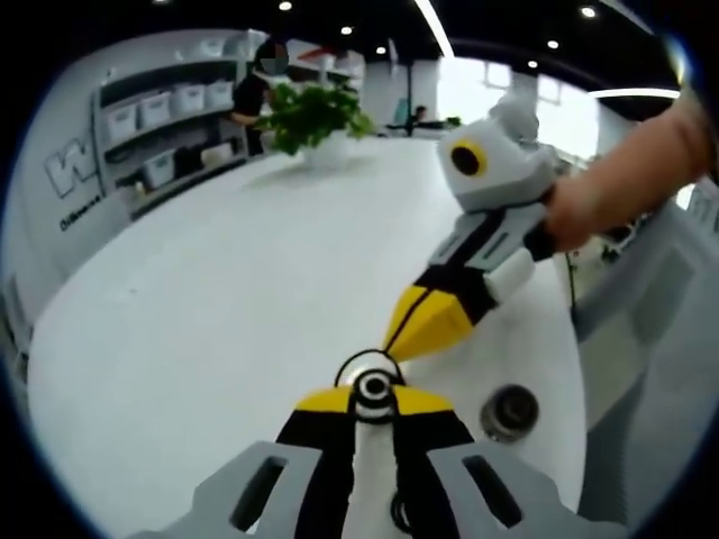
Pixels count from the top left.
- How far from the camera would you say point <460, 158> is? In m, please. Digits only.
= 0.144
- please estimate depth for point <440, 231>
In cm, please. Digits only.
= 34.3
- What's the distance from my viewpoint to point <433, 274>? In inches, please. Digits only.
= 6.1
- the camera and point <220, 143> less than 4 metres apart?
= yes
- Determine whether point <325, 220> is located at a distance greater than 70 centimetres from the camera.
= no
